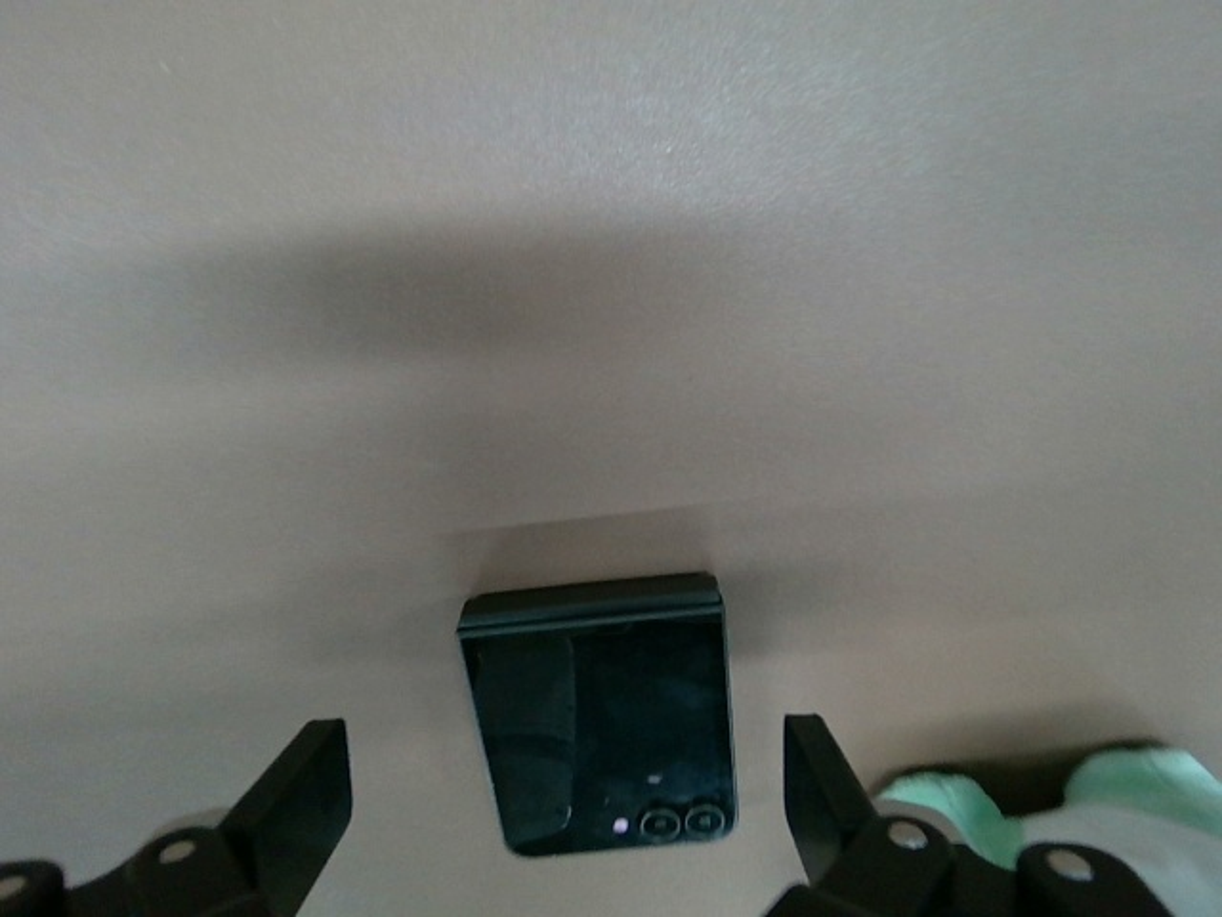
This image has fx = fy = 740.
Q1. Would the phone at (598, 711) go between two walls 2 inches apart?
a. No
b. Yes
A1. a.

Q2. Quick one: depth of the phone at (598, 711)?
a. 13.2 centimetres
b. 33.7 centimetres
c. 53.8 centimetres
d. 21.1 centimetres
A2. d.

